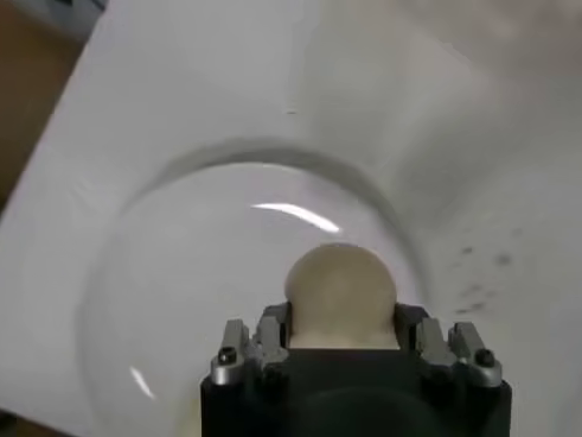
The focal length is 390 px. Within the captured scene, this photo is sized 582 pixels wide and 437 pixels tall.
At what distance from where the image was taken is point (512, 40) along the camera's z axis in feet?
1.225

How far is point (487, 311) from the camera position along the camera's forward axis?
15.87 inches

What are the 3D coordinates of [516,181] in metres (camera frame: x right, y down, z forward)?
(0.238, -0.039, 0.389)

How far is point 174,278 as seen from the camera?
15.22 inches

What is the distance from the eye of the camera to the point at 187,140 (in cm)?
37.5

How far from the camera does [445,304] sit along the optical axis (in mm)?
401

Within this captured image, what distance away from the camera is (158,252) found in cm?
38.3

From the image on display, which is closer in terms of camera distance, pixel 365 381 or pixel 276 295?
pixel 365 381

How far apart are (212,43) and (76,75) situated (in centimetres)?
12.5

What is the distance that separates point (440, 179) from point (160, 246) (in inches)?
11.22

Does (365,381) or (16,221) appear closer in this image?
(365,381)

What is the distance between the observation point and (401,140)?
0.382 m

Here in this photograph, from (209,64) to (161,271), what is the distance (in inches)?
7.88

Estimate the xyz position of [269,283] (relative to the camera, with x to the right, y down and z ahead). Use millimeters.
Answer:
(-20, 64, 390)

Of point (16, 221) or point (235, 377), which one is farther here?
point (16, 221)

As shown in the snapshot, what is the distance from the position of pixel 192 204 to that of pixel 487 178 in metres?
0.299

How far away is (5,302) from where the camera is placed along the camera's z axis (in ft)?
1.258

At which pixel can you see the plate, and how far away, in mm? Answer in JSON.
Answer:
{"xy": [166, 285], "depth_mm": 387}
